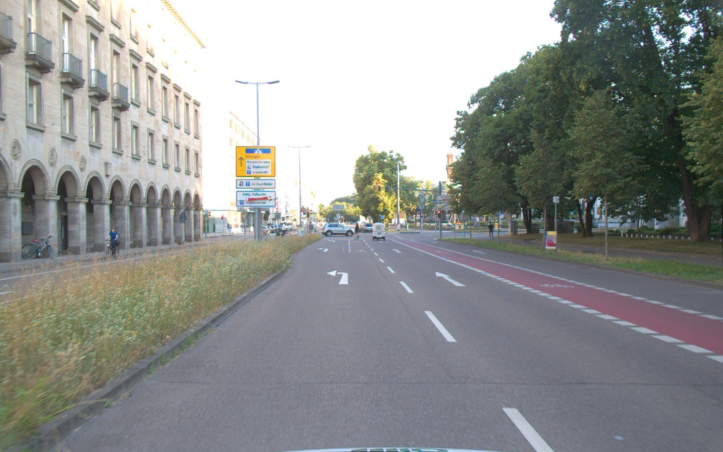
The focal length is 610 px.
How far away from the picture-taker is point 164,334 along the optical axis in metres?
7.31

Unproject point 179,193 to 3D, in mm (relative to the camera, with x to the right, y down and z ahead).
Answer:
(-17701, -2610, 57223)

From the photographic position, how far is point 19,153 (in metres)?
29.0

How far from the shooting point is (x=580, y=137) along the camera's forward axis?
85.1 feet

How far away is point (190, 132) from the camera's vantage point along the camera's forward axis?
60803 millimetres

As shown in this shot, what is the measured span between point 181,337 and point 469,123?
174 feet

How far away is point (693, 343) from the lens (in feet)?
26.4

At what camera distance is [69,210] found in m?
41.8

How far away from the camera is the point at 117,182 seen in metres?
42.5

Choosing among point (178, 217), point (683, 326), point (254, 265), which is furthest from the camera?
point (178, 217)

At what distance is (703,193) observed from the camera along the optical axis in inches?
1210

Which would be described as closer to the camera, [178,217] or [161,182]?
[161,182]

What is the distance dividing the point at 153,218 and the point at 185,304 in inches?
1764

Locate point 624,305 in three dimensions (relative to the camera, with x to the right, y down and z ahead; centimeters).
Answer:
(505, 155, 1194)

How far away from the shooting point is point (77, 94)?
35.6m

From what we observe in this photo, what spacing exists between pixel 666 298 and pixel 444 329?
6.83m

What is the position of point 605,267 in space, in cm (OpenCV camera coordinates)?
(867, 158, 2213)

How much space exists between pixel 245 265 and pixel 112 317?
7.23 meters

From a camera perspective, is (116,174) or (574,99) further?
(116,174)

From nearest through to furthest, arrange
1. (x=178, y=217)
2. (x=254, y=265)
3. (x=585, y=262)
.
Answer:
(x=254, y=265), (x=585, y=262), (x=178, y=217)

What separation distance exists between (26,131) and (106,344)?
28232mm

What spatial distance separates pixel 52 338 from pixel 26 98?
95.5 ft

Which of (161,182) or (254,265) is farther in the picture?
(161,182)
